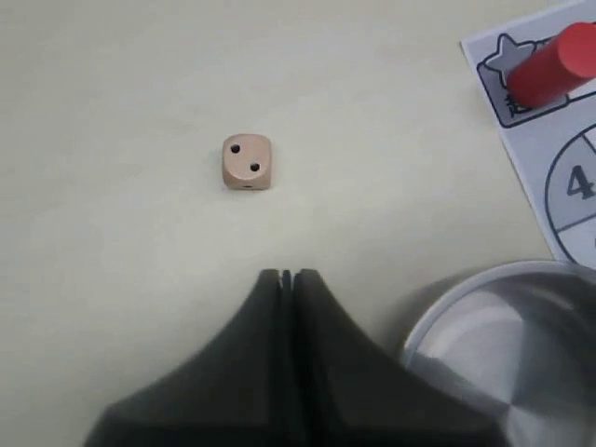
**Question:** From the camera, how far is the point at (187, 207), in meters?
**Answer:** Depth: 0.295 meters.

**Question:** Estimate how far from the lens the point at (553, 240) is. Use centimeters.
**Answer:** The camera is 30.5 centimeters from the point at (553, 240).

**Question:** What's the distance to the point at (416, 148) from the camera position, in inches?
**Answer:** Somewhere near 12.1 inches.

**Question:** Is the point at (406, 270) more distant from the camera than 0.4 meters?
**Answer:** no

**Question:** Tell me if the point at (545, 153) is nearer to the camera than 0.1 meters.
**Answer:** no

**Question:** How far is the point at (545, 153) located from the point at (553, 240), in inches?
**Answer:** About 2.3 inches apart.

